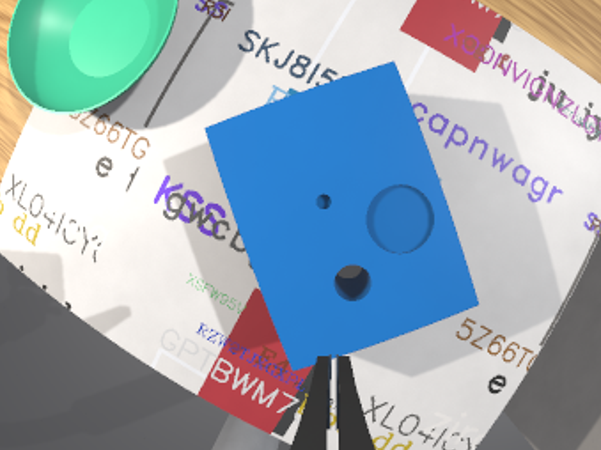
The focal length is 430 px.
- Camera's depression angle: 85 deg
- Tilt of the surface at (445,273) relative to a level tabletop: 0 deg
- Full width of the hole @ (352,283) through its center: 2 centimeters
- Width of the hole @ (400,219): 4 centimeters
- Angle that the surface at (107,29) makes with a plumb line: 90 deg
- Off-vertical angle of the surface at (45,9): 44 deg
